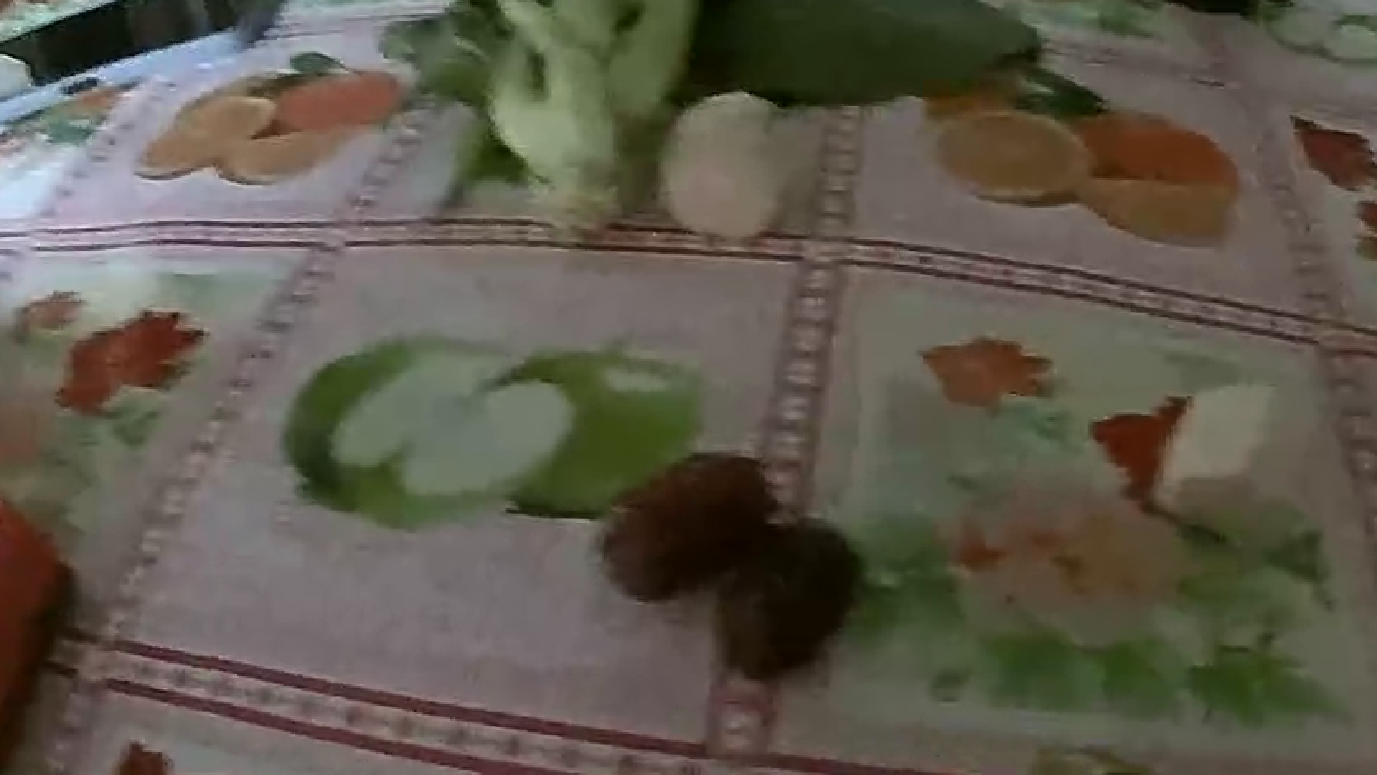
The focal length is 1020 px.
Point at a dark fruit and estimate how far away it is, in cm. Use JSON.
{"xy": [795, 587], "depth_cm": 15.1}
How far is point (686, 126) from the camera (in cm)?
20.8
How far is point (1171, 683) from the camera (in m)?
0.160
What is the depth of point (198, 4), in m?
0.303
